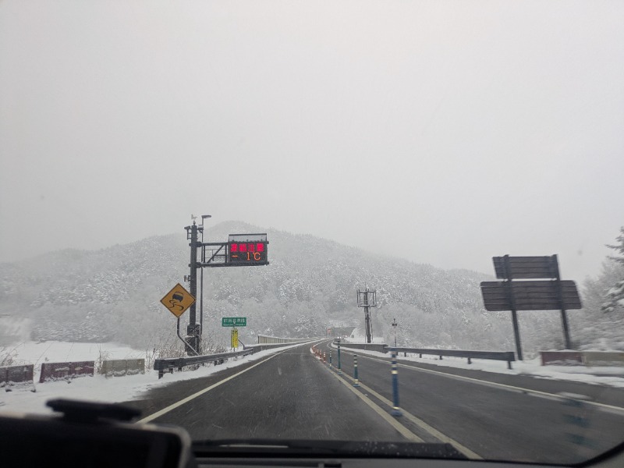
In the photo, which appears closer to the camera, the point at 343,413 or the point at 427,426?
the point at 427,426

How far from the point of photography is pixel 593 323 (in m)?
26.6

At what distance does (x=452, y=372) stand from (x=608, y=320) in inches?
643

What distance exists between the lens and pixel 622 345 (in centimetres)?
1898

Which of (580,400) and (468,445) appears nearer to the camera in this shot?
(468,445)

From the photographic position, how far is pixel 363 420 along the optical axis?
666 centimetres

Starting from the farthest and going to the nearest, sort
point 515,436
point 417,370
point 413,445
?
point 417,370, point 515,436, point 413,445

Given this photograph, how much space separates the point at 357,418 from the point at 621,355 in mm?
11599

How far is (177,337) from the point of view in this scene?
21859mm

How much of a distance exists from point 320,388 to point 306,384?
114 centimetres

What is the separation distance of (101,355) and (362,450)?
14.8 meters

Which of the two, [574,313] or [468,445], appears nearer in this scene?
[468,445]

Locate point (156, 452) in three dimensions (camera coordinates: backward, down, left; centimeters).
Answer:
(-136, 76, 54)

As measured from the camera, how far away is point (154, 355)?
1894 cm

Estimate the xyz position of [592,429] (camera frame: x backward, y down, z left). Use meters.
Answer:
(-5.73, 2.87, -4.13)

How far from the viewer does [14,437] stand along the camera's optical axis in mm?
1396

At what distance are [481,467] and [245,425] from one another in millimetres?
3801

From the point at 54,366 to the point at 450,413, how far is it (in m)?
11.1

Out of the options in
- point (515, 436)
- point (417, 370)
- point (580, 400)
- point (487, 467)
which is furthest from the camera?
point (417, 370)

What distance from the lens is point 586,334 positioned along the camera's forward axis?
25.0 m

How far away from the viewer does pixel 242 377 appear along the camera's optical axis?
14.9 m

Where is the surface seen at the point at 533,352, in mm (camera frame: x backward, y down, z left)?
(-27203, 8258, -15507)

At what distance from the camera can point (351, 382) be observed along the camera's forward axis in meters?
12.5
